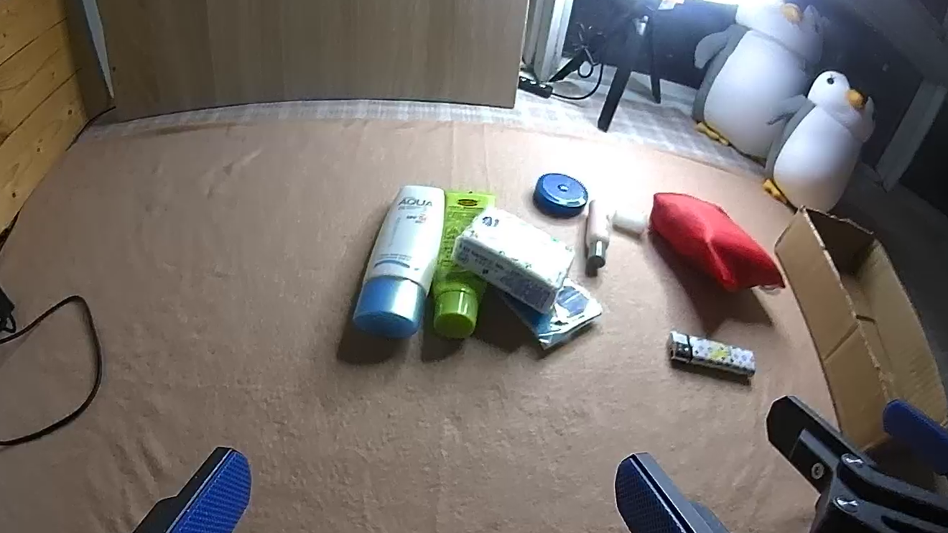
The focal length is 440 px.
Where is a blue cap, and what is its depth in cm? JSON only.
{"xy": [389, 309], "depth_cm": 27.6}
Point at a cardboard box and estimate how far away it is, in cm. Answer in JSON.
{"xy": [812, 258], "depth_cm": 31.6}
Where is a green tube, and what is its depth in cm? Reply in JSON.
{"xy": [457, 290], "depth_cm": 29.1}
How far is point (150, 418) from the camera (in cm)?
24.9
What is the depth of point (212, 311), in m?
0.302
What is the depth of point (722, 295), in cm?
33.9
